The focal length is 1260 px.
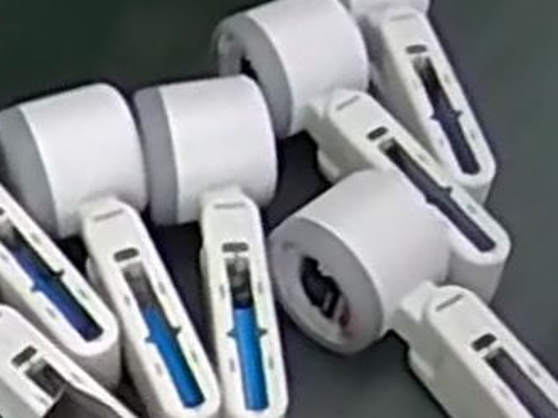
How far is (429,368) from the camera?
1.622 feet

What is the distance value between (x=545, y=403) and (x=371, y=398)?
0.076 meters

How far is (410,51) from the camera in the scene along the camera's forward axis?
0.571m

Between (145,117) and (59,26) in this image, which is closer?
(145,117)

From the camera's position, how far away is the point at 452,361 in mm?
476

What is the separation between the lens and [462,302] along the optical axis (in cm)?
48.1

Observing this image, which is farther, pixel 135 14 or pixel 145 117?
pixel 135 14

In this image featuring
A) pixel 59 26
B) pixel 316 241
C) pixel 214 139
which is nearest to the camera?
pixel 316 241

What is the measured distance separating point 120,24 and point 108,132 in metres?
0.124

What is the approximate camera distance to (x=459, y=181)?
52.6cm

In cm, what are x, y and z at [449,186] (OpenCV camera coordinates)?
(7.0, -0.9, 52.4)

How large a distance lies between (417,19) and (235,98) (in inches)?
3.98

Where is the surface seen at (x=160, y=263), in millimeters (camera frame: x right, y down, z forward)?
(-46, 21, 485)

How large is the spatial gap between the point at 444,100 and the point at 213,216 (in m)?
0.121

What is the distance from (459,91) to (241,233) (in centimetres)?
12.7

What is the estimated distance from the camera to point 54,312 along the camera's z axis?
47.2cm

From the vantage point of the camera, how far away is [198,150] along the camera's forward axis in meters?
0.524

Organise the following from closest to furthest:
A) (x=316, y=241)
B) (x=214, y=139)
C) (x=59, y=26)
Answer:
1. (x=316, y=241)
2. (x=214, y=139)
3. (x=59, y=26)

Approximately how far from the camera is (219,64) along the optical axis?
576mm

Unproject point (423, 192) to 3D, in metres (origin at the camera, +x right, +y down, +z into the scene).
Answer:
(0.059, -0.006, 0.520)

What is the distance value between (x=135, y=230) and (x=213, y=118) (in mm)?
67

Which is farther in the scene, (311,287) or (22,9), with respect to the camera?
(22,9)

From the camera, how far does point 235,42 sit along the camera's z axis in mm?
562
